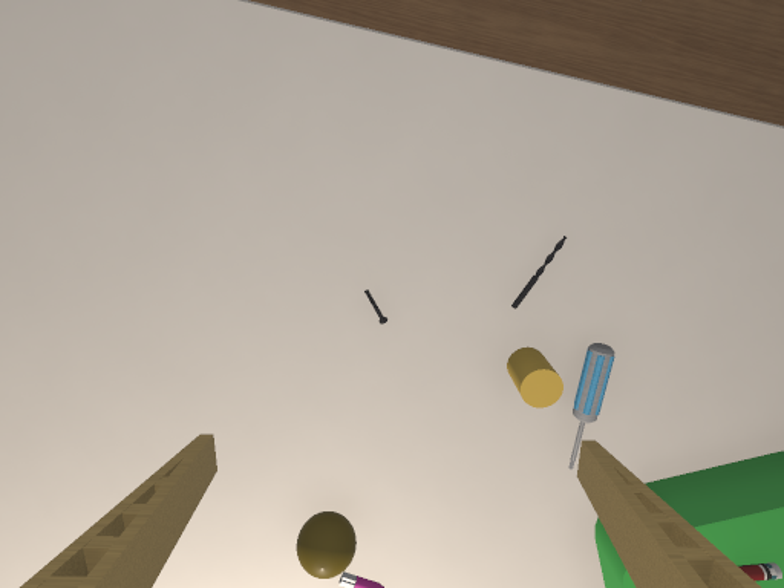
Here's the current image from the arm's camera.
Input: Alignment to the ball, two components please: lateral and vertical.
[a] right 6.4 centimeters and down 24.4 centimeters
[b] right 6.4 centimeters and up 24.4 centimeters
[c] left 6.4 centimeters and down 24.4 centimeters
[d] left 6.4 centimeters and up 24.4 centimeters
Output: [c]
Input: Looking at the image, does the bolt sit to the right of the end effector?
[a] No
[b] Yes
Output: [a]
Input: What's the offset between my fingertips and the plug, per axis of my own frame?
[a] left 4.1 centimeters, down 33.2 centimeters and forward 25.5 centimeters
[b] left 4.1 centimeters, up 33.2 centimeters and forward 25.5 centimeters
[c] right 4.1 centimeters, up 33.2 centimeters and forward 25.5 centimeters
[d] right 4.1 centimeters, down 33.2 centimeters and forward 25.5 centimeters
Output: [a]
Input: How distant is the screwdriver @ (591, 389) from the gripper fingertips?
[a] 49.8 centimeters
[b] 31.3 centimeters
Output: [b]
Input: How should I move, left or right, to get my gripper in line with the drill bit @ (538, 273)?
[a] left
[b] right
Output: [b]
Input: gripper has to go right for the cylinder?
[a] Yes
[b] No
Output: [a]
